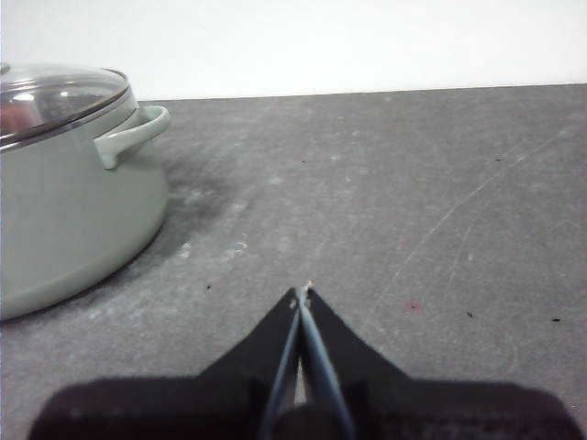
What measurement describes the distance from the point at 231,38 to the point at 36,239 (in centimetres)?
57.0

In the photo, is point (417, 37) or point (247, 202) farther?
point (417, 37)

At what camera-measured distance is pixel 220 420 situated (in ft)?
0.172

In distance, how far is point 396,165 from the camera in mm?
480

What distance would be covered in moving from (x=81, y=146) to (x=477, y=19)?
0.614m

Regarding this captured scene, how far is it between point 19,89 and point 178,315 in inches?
10.52

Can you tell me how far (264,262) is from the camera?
1.153 ft

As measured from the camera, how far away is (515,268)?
313 mm

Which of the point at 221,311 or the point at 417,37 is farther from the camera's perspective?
the point at 417,37

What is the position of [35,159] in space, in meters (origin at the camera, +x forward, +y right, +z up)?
(0.267, -0.170, 0.038)

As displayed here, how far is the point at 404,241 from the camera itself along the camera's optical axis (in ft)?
1.168

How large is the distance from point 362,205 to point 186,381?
36.7cm

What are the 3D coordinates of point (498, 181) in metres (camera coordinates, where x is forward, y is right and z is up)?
(0.426, 0.203, 0.039)

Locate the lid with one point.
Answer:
(54, 91)

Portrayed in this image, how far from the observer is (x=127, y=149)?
0.320m

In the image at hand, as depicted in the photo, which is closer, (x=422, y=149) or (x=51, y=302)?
(x=51, y=302)

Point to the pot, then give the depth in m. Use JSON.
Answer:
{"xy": [74, 211], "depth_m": 0.292}

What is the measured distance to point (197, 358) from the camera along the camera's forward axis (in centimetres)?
27.2

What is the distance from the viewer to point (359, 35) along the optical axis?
2.273 feet
